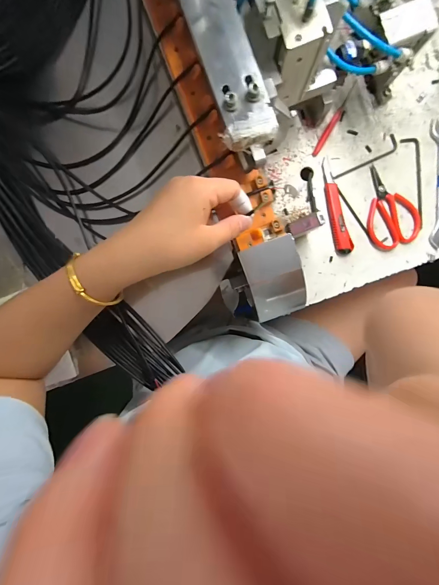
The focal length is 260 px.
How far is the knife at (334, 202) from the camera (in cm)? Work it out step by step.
Opposite edges: (322, 160), (348, 254)
Actual span across the view: about 15.3 cm
Apparent span = sqrt((348 - 322)^2 + (254 - 160)^2) = 98 px
Depth = focal length * actual span / apparent span = 260 * 15.3 / 98 = 40.6 cm
